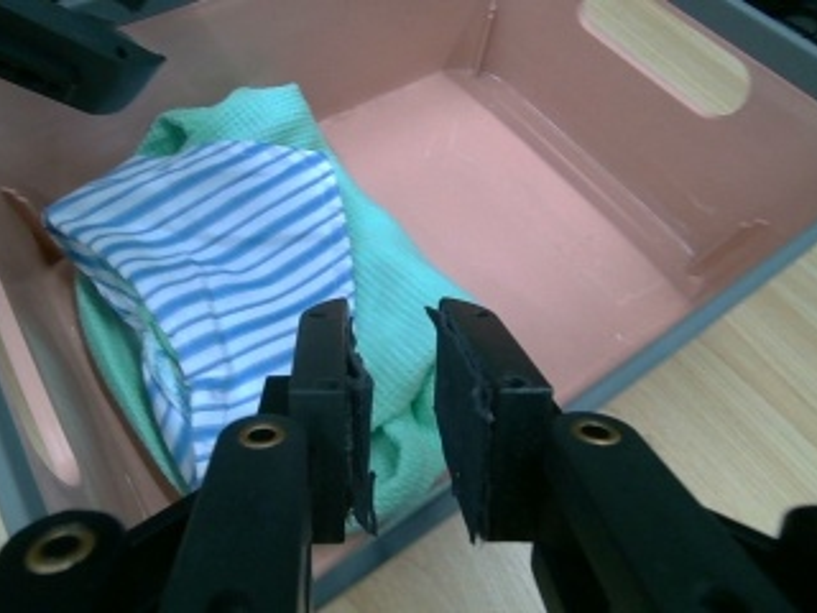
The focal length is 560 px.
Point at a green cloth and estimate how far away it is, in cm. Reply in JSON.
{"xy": [402, 287], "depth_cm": 19.9}
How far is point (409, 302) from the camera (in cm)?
19.5
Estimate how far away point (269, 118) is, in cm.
22.0
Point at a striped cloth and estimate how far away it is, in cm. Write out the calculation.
Pixel: (202, 236)
Edge pixels: (138, 336), (344, 224)
Size in pixels = √((344 − 138)² + (336 − 224)²) = 234 px
Physical size ≈ 8.5 cm
Depth = focal length × physical size ÷ size in pixels = 560 × 8.5 ÷ 234 = 20.3 cm
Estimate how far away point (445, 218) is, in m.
0.253
